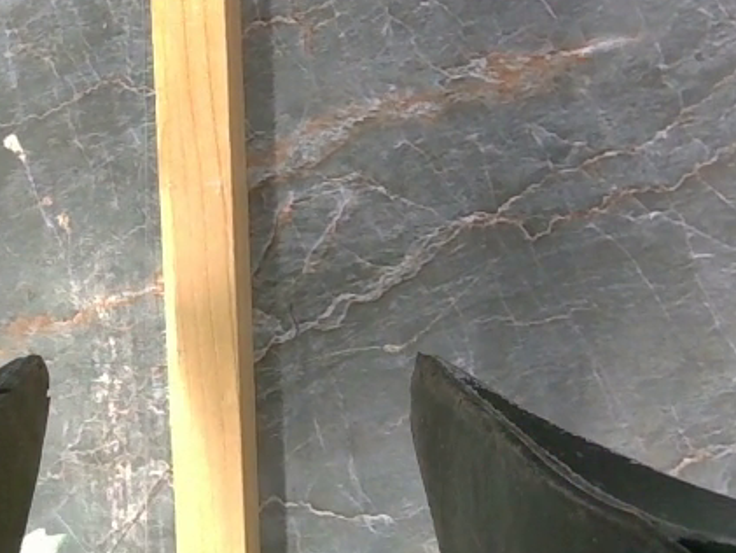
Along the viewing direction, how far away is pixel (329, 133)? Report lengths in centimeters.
Roughly 18.0cm.

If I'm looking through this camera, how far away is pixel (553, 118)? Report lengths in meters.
Roughly 0.176m.

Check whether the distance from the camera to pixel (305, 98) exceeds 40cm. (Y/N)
N.

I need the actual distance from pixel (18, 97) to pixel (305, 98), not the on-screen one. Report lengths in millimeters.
Roughly 76mm.

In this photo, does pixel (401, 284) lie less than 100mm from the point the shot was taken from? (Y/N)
N.

